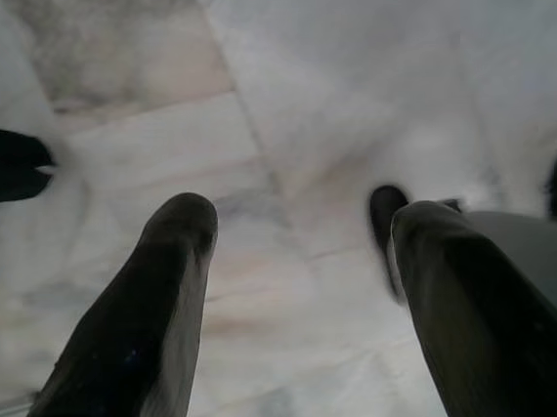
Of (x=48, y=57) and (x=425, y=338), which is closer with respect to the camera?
(x=425, y=338)

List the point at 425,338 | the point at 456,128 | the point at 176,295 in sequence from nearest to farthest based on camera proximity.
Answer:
the point at 176,295 < the point at 425,338 < the point at 456,128

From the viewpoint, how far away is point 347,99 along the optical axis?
577 mm

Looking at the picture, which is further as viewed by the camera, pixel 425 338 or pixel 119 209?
pixel 119 209

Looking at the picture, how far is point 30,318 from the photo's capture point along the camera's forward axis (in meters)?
0.793

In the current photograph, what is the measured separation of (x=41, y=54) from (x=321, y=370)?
0.689 m

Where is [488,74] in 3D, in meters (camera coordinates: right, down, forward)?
(0.295, -0.188, 0.550)

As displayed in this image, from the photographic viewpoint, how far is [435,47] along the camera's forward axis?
551mm

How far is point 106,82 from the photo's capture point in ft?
2.021

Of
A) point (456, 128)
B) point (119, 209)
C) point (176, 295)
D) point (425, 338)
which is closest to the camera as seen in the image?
point (176, 295)

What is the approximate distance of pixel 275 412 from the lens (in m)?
0.691

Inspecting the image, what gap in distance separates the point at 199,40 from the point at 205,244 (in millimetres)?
569

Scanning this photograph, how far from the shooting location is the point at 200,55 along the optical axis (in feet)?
1.934

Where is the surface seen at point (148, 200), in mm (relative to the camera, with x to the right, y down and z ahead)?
(-212, -13, 643)

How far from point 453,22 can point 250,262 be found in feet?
1.512

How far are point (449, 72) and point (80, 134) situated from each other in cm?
57.9

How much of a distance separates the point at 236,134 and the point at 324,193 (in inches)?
6.41

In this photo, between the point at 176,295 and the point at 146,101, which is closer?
the point at 176,295

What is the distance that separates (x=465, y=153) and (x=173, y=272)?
591 mm

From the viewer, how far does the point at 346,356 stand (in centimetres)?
65.3

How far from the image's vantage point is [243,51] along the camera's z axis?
0.581 metres

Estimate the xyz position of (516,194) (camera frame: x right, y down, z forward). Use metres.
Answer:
(0.348, -0.020, 0.577)

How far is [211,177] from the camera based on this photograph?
2.045 feet
